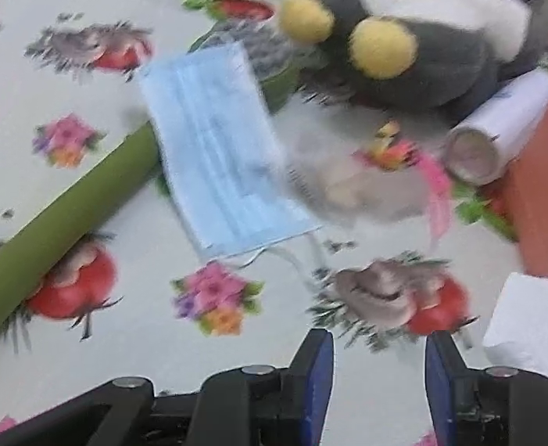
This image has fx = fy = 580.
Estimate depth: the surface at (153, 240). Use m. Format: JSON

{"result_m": 0.396}

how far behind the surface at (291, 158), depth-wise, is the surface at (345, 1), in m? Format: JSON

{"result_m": 0.081}

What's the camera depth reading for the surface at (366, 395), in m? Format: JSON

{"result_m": 0.346}

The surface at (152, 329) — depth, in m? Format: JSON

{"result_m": 0.347}

